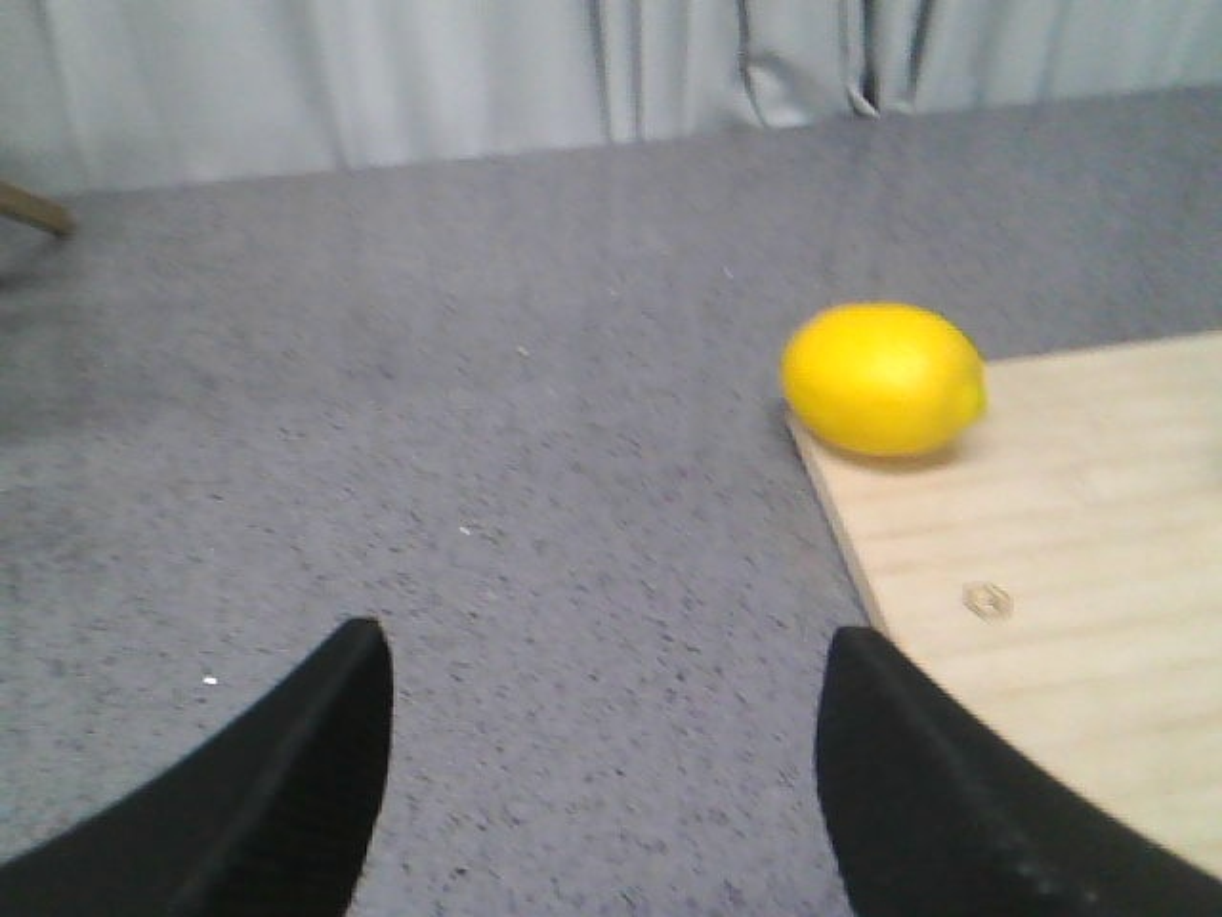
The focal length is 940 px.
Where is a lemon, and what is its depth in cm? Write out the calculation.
Position in the image: (884, 381)
Edges: (781, 379), (982, 379)
Apparent size = 982 - 781 = 201 px
Real size ≈ 8.2 cm
Distance from the camera = focal length × real size / apparent size = 940 × 8.2 / 201 = 38.3 cm
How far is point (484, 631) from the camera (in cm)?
38.7
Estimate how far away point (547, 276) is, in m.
0.582
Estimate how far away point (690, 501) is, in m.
0.434
